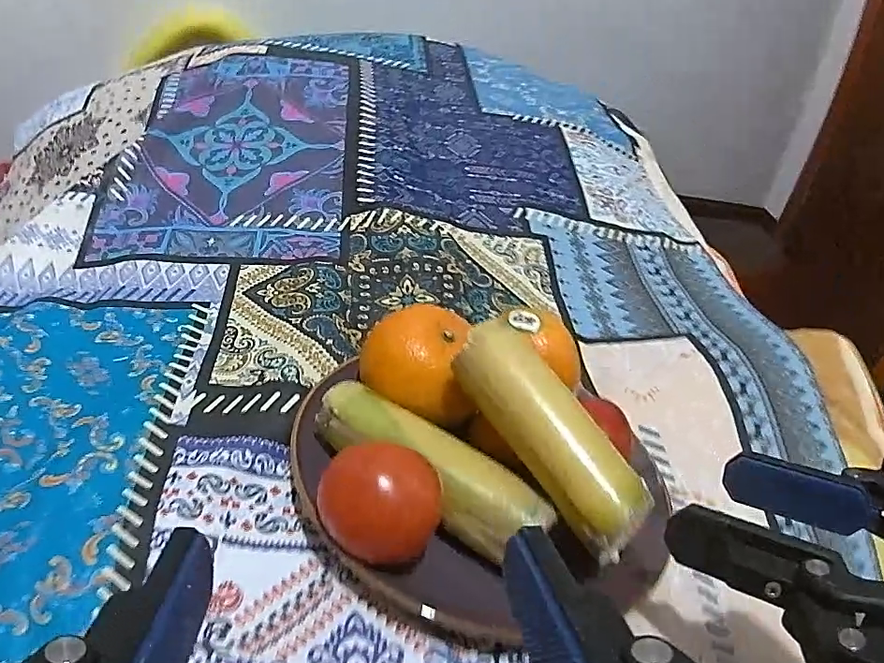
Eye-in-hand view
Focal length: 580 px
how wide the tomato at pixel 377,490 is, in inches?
1.8
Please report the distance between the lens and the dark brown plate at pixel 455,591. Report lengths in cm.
22.3
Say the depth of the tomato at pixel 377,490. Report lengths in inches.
8.0
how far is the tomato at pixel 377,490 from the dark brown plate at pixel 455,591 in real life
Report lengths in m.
0.060
